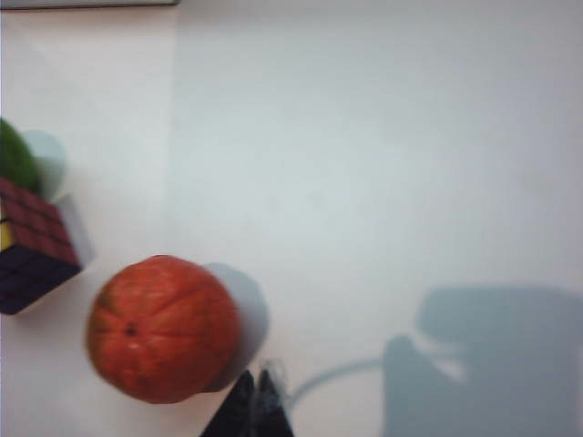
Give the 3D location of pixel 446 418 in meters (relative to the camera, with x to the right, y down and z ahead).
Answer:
(0.077, 0.103, 0.213)

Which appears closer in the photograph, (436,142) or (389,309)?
(389,309)

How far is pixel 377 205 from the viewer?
0.861 feet

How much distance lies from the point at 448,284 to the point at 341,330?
67 mm

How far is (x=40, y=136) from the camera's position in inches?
13.19

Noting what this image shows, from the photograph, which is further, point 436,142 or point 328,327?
point 436,142

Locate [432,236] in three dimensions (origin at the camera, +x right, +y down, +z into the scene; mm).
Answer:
(81, 11, 249)

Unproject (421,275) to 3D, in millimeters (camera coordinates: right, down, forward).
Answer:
(72, 34, 241)

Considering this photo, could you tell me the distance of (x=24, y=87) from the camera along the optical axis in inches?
14.15

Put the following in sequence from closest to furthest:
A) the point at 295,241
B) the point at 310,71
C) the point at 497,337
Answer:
1. the point at 497,337
2. the point at 295,241
3. the point at 310,71

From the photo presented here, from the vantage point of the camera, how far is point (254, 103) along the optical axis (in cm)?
30.9

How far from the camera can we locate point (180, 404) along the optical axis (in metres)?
0.24

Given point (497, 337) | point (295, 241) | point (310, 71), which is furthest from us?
point (310, 71)

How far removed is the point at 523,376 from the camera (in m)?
0.21

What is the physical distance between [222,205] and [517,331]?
192mm

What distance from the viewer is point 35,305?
11.01 inches

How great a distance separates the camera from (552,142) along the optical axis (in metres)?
0.26

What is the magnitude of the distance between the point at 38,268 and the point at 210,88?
17.3 centimetres

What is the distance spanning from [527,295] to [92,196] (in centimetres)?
29.2

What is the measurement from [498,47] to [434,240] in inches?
5.93

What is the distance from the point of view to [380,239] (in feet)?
0.83

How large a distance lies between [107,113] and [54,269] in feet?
0.44

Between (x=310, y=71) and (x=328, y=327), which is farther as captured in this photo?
(x=310, y=71)
